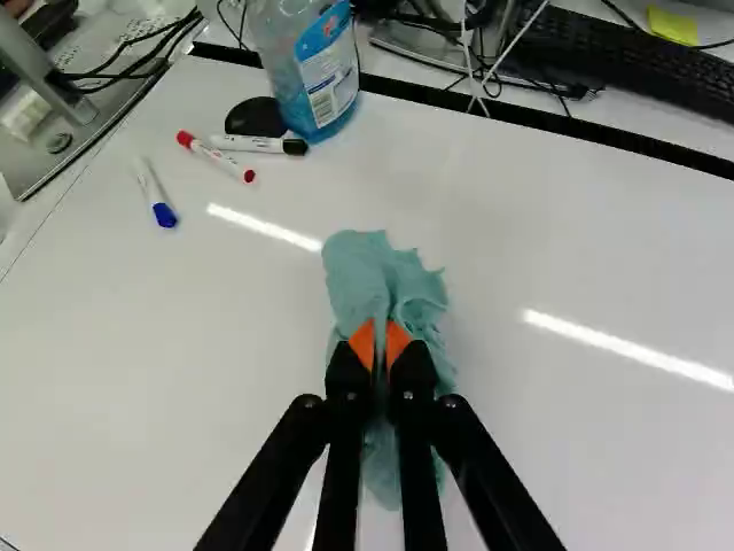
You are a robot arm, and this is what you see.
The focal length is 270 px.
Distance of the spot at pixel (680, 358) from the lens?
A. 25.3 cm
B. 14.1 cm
A
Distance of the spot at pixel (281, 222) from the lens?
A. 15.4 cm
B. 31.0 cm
B
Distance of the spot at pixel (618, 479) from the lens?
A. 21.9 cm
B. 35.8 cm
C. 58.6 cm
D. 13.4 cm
A
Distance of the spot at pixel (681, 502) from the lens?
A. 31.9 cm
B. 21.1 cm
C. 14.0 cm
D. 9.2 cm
B
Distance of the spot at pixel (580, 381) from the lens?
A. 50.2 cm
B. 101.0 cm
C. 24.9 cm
C
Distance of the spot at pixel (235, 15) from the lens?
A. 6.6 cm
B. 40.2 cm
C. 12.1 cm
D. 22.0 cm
B
